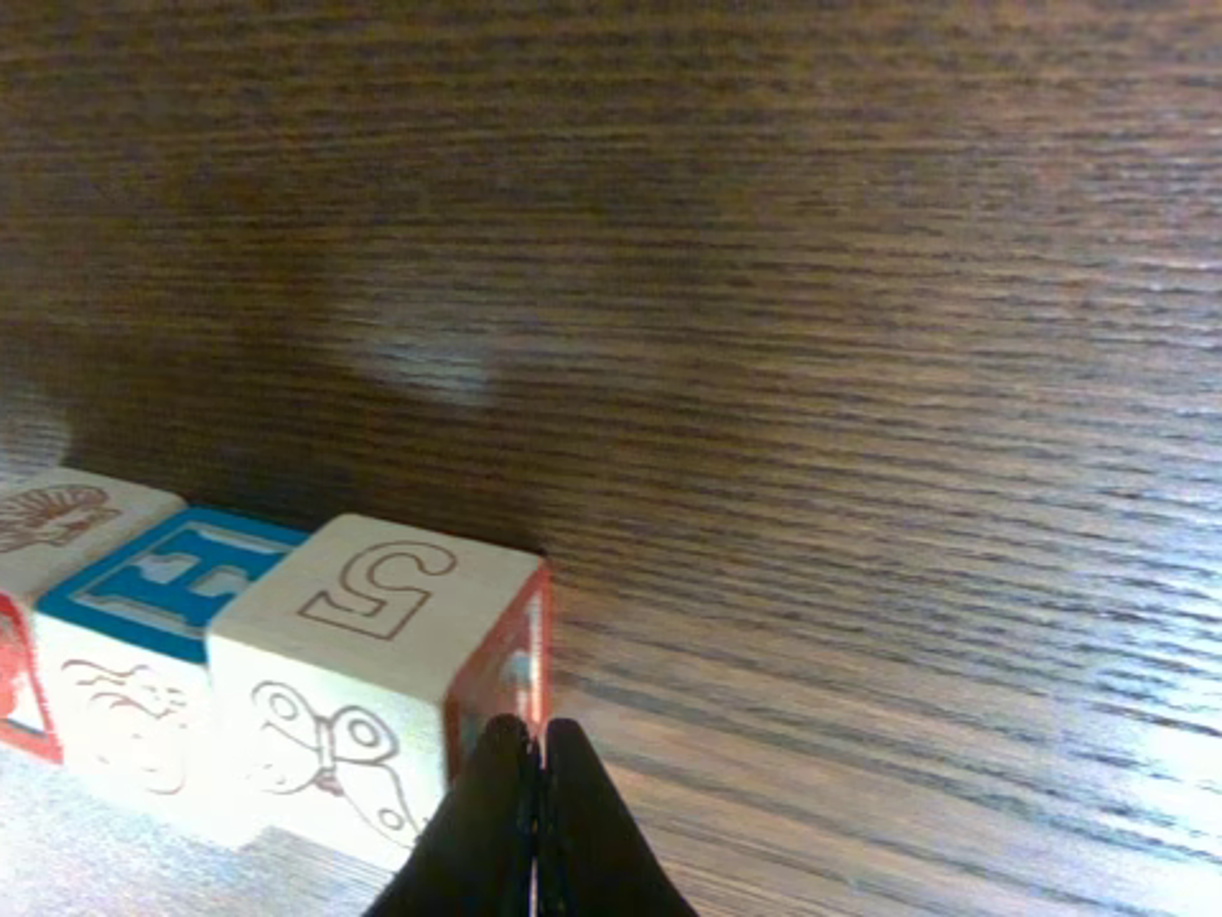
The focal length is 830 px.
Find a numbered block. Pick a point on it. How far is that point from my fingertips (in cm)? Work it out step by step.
Where the fingertips would meet: pixel (528, 759), depth ≈ 9.5 cm
Numbered block: pixel (375, 668), depth ≈ 8.7 cm
Ahead = object depth − fingertip depth = 8.7 − 9.5 = -0.8 cm
Right of the fingertips ≈ -1.6 cm
Down from the fingertips ≈ -1.2 cm
Straight-line distance = √(ahead² + right² + down²) = √((-0.8)² + (-1.6)² + (-1.2)²) = 2.2 cm
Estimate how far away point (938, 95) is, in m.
0.07
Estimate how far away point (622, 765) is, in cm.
11.7
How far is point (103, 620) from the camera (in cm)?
10.3
